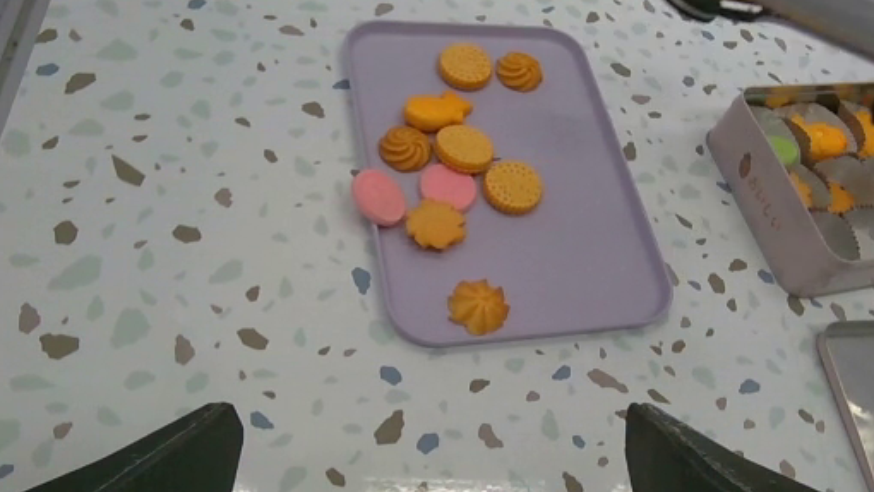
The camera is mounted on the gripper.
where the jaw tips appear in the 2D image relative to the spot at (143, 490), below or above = above
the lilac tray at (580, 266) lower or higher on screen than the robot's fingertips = higher
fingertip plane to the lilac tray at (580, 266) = 283 millimeters
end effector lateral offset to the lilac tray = right by 97 millimeters
